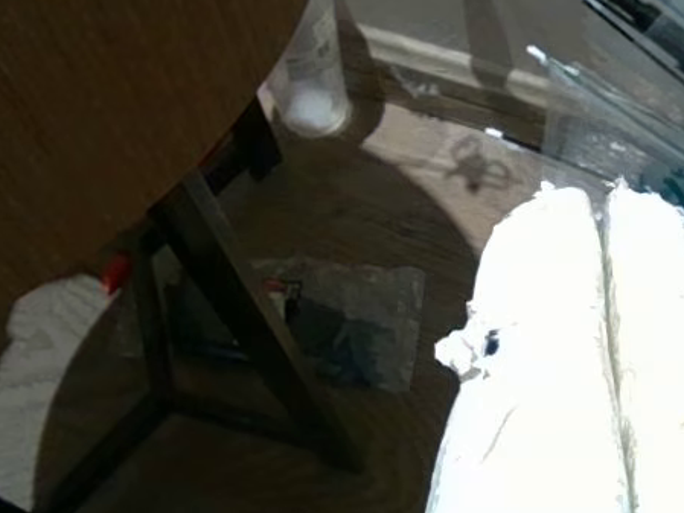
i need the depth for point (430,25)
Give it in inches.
31.4 in
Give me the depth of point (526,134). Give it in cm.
84.3 cm
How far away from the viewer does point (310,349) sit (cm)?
77.7 cm
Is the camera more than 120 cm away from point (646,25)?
no
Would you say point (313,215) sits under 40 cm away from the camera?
no
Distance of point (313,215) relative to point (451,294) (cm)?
14.1 cm
